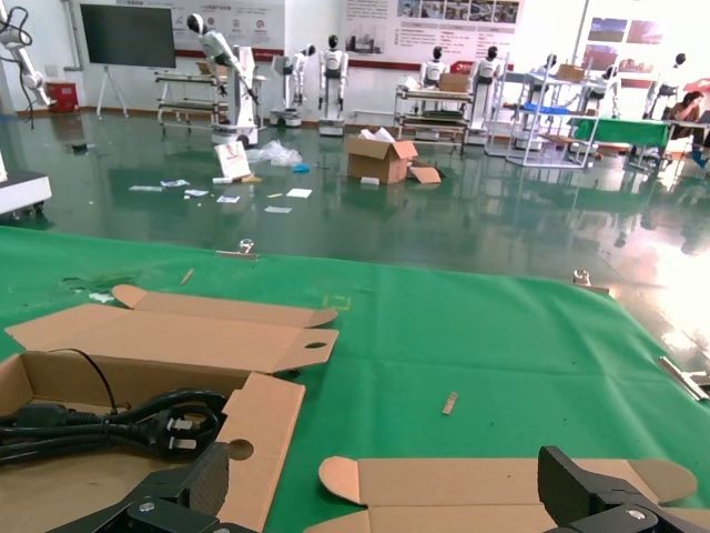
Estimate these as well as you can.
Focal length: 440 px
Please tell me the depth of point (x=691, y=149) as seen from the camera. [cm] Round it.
480 centimeters
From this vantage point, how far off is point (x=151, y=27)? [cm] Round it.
533 centimeters
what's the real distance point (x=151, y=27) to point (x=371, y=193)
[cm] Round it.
386 centimeters
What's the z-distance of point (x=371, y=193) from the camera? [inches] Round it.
150 inches
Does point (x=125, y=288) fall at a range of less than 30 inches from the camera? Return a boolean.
True
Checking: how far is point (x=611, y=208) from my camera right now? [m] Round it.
3.75 meters
